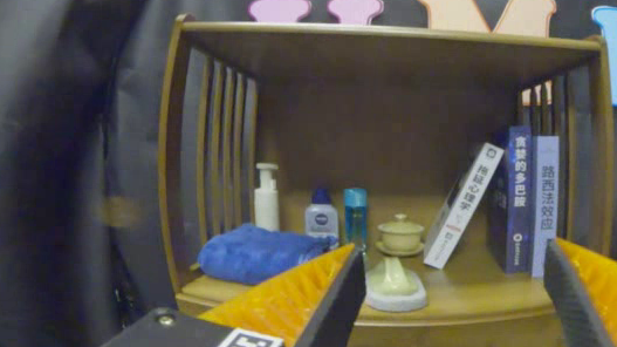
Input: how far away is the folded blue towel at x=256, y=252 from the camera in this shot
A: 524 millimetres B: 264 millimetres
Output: A
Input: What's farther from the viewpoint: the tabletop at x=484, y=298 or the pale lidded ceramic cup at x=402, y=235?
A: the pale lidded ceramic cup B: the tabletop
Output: A
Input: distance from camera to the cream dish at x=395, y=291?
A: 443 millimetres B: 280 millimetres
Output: A
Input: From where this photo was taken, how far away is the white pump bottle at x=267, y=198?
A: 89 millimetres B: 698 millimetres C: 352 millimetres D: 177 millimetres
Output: B
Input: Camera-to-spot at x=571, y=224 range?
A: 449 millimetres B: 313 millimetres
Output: A
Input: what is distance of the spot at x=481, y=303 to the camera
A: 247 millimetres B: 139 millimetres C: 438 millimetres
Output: C
